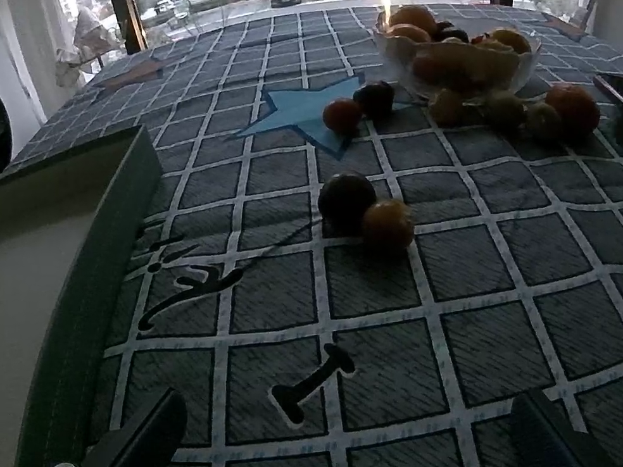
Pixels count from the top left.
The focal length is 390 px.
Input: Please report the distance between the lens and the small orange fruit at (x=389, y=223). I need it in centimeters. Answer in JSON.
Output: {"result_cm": 15.0}
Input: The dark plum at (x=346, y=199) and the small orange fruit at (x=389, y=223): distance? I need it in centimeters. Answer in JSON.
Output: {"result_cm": 2.3}
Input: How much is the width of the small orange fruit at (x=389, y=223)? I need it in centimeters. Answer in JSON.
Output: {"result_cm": 2.1}
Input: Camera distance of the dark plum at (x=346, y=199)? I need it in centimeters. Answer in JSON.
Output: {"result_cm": 16.1}
